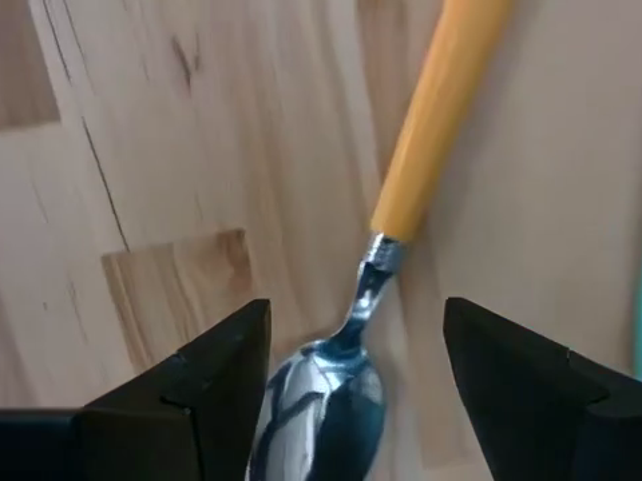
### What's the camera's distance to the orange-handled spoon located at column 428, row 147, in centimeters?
12.3 centimeters

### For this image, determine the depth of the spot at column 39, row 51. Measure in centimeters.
11.7 centimeters

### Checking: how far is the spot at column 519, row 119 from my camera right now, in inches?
5.1 inches

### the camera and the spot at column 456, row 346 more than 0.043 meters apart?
yep

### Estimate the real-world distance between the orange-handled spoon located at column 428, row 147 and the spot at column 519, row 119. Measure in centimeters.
3.1 centimeters

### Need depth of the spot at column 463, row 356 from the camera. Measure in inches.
3.7 inches

